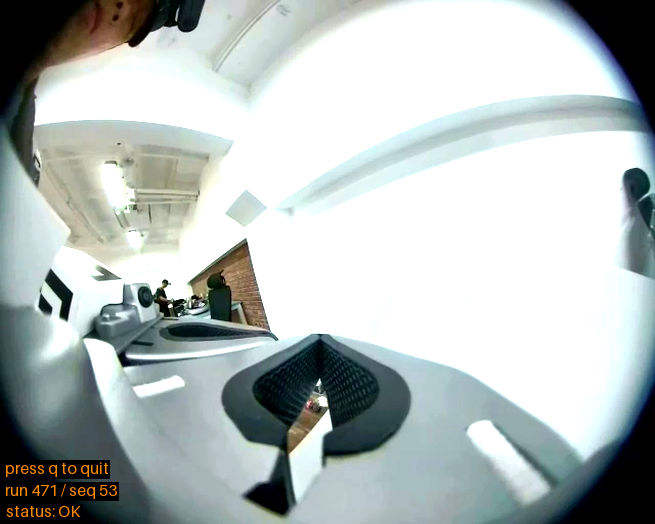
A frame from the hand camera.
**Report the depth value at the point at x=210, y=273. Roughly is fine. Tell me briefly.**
I'd say 2.60 m.

